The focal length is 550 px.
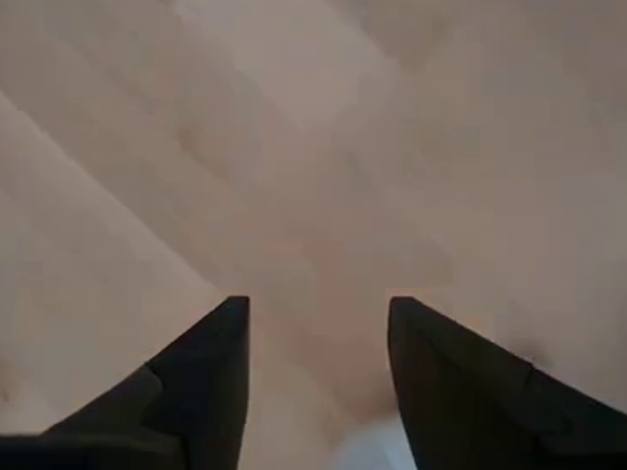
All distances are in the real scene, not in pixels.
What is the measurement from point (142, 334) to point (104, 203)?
0.07 meters

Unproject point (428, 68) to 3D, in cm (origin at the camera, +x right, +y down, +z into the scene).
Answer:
(4.5, -6.6, 22.0)

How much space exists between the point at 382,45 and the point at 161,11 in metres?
0.10

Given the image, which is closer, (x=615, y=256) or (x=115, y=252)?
(x=615, y=256)

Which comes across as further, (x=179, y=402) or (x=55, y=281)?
(x=55, y=281)

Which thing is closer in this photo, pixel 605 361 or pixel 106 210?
pixel 605 361

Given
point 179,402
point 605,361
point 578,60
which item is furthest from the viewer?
point 605,361

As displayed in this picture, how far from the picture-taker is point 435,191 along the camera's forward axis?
0.764ft

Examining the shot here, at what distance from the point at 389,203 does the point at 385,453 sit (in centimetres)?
12.2

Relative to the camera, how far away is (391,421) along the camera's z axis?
0.27 m

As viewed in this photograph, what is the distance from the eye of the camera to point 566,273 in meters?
0.23

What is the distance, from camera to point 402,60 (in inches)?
8.69

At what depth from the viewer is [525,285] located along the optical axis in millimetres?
236

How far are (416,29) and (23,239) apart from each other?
221 mm

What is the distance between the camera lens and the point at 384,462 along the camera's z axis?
0.27 meters

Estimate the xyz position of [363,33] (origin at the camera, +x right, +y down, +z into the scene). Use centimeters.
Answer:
(2.0, -8.1, 22.0)

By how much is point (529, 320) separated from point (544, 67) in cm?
10.2

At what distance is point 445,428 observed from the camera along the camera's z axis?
8.1 centimetres

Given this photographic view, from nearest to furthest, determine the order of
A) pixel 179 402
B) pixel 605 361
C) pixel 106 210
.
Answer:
pixel 179 402
pixel 605 361
pixel 106 210

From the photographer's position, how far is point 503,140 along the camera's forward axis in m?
0.22

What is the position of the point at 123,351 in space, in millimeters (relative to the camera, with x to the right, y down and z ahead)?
(-101, 62, 288)

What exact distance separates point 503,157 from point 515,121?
0.01 m

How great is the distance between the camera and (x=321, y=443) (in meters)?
0.28
